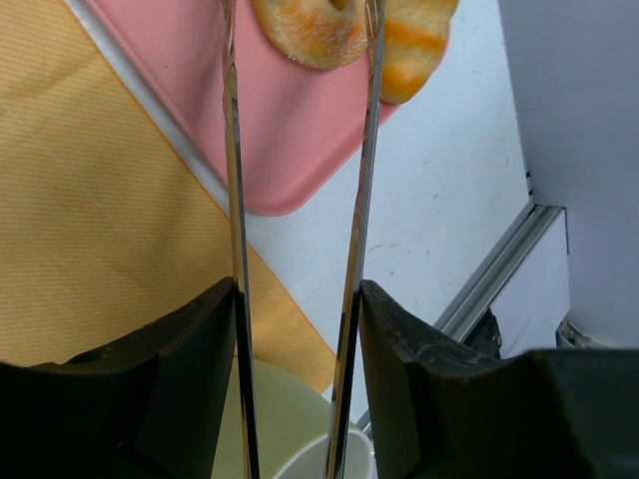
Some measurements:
<question>Find the distance between pixel 380,366 and the camera. In centimetres, please.</question>
<answer>Approximately 9.7 cm.</answer>
<question>Does this frame include the donut? Answer yes or no.</question>
<answer>Yes.</answer>
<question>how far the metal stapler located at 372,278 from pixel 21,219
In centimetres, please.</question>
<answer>Not in this picture.</answer>
<question>distance camera pixel 161,199
In centimetres, please.</question>
<answer>Approximately 21.0 cm.</answer>
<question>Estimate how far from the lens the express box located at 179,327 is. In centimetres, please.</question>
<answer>Express box not found.</answer>
